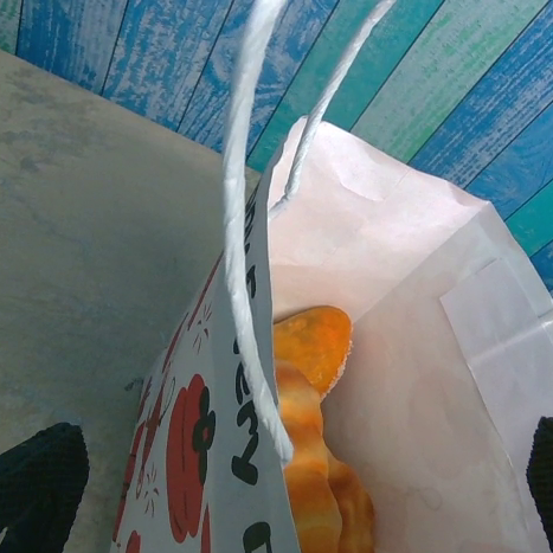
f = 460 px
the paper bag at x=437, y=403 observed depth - 24.1 centimeters
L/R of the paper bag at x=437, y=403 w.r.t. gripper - right
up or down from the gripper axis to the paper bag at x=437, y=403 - down
